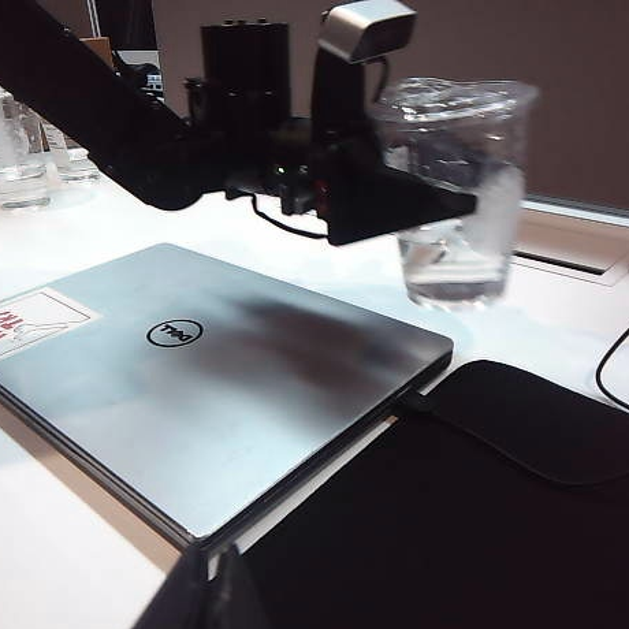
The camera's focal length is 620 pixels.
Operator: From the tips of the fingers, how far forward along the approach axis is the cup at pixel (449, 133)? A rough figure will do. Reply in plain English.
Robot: 28 cm more.
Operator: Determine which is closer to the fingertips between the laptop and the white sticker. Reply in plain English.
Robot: Looks like the laptop.
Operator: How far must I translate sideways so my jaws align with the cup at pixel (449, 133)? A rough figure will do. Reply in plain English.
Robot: Close to 10 cm right.
